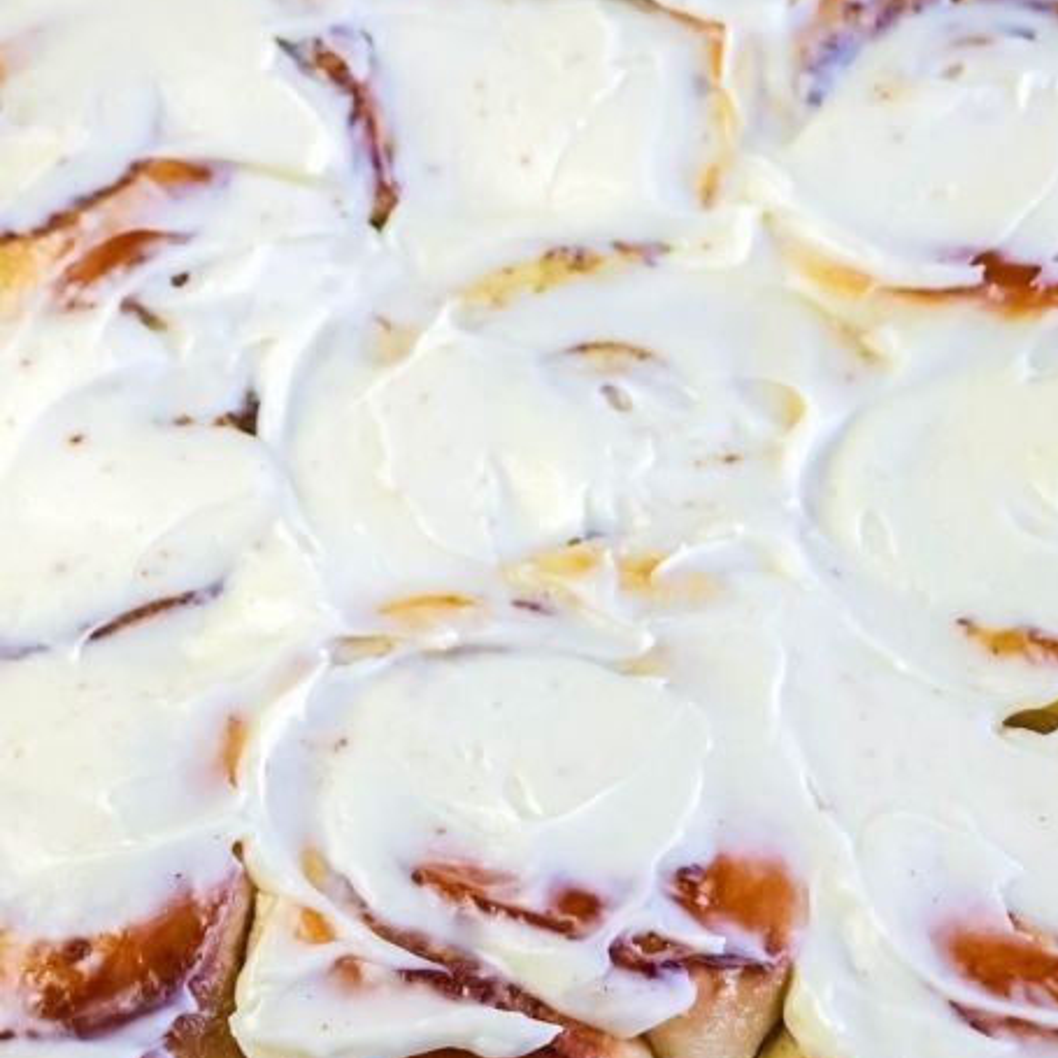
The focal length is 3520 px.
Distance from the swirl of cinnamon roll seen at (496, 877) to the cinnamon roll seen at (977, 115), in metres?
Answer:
0.159 metres or so.
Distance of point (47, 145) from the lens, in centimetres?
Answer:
Estimated at 58.3 centimetres.
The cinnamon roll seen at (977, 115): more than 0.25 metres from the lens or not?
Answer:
Yes
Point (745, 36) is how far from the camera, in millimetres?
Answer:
It's 601 millimetres away.
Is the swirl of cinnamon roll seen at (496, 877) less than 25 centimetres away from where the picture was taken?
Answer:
No
